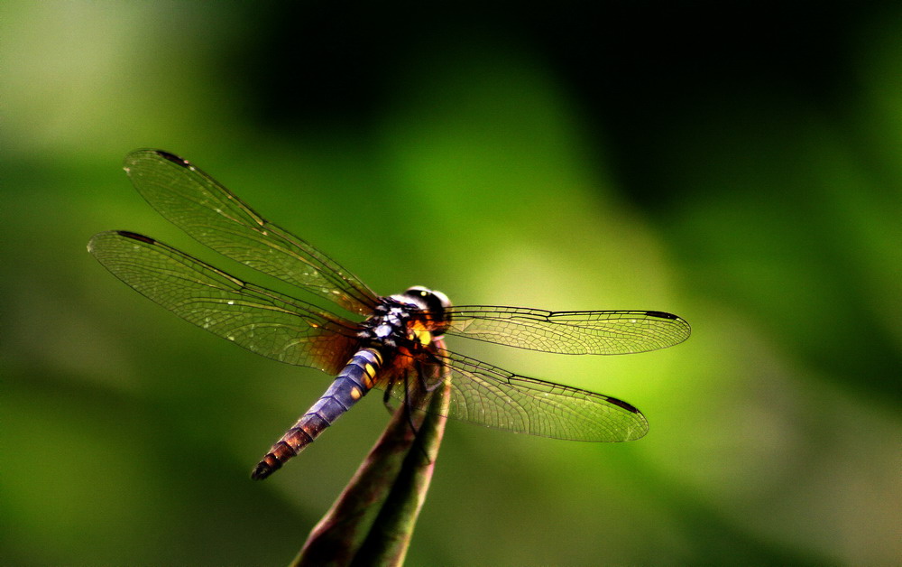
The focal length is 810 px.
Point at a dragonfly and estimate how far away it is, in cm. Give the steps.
Pixel: (367, 321)
Edge pixels: (96, 236), (647, 421)
Apparent span = √((647 - 96)² + (421 - 236)²) = 581 px
Actual span ≈ 5.2 cm
Distance = focal length · actual span / apparent span = 810 · 5.2 / 581 = 7.2 cm
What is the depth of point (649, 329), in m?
0.071
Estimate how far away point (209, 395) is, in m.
0.089
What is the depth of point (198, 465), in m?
0.087
